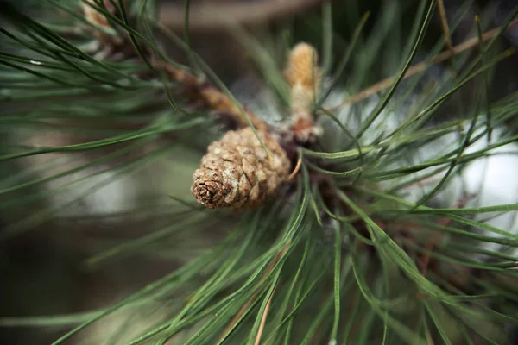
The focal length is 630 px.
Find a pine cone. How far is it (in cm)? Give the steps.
Pixel: (240, 171)
Edges: (192, 193), (283, 150)
Span in pixels = √((283 − 192)² + (193 − 150)²) = 101 px
Actual span ≈ 4.5 cm
Distance = focal length × actual span / span in pixels = 630 × 4.5 / 101 = 28.1 cm
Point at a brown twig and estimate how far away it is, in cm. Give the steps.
Pixel: (213, 97)
Edges: (159, 63), (267, 129)
Span in pixels = √((267 − 159)² + (129 − 63)²) = 127 px
Actual span ≈ 6.9 cm
Distance = focal length × actual span / span in pixels = 630 × 6.9 / 127 = 34.2 cm
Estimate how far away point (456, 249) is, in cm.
34.8
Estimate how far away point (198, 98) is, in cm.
34.8
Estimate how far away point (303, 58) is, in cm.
34.7
